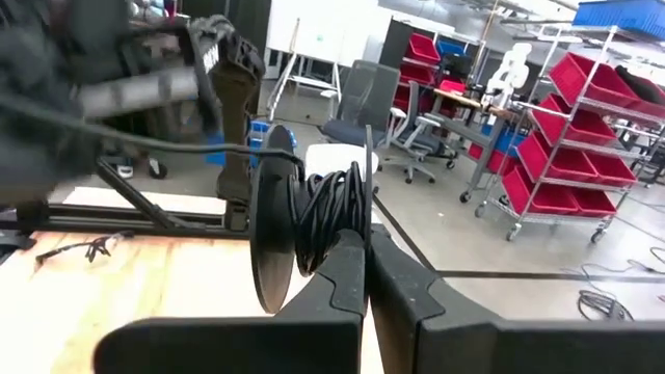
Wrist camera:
(1) Say the depth of the point at (244, 215).
Solution: 0.72m
(2) Say the depth of the point at (174, 243).
Solution: 0.67m
(3) Looking at this photo, what's the depth of the point at (285, 38)?
Solution: 4.43m
(4) How far does the camera sit from the point at (615, 271)?
Solution: 2.83m
(5) The point at (302, 77) and the point at (201, 187): which of them is farther from the lens?
Solution: The point at (302, 77)
